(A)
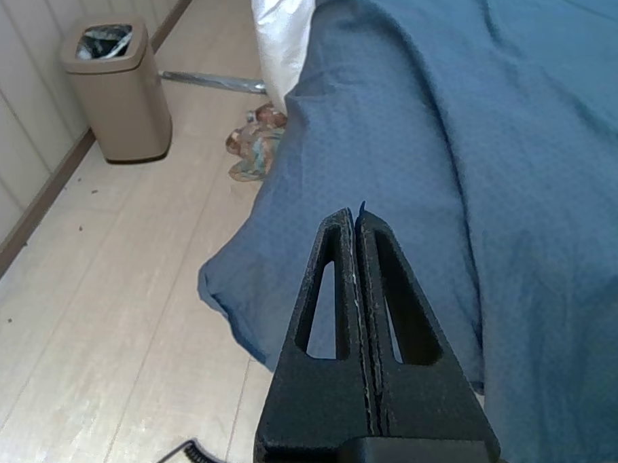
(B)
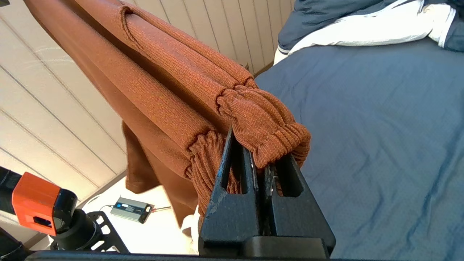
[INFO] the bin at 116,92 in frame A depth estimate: 109.7 centimeters
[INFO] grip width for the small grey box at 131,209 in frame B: 10.6 centimeters
